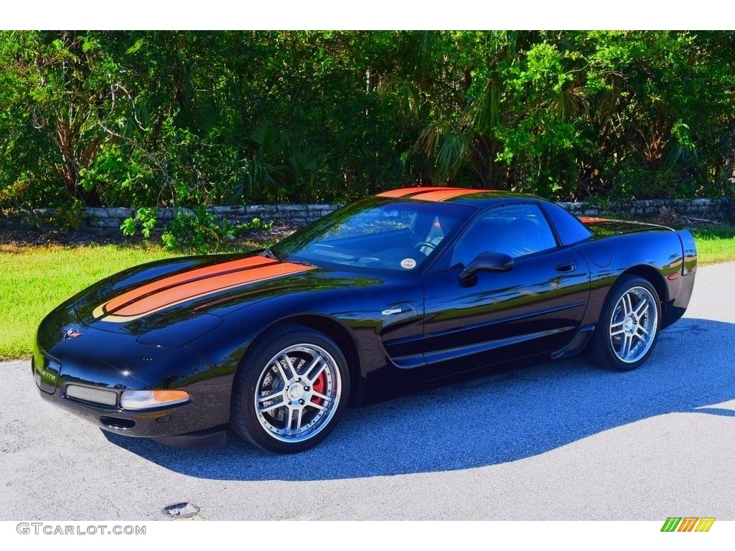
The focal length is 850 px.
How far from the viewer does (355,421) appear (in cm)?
503

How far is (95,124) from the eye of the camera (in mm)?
11578

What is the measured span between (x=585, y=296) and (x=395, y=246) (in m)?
1.41

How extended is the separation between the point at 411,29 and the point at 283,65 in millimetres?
2040

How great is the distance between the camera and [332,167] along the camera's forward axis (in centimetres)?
1339

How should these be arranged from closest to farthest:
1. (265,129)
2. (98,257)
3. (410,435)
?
(410,435)
(98,257)
(265,129)

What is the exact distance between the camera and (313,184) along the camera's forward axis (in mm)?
13383

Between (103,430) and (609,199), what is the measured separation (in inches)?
496

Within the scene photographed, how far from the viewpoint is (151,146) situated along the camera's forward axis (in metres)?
12.0

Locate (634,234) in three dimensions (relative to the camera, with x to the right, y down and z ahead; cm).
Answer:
(204, -31, 649)

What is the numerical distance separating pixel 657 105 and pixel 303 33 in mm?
6582

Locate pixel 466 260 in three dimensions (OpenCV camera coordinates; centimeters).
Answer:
(62, -9, 530)

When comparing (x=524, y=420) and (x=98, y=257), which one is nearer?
(x=524, y=420)

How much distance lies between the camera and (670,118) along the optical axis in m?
15.4

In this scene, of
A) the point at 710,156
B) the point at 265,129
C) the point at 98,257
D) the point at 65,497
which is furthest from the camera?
the point at 710,156

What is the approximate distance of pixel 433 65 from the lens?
13.5 meters

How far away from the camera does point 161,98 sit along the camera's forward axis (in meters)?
11.8

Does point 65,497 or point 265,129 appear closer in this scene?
point 65,497

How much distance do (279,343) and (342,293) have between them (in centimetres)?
56

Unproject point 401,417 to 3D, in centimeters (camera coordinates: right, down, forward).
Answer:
(20, 85, 510)

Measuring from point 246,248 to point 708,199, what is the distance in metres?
9.47

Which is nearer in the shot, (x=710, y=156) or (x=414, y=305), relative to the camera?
(x=414, y=305)

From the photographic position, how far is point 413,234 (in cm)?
549
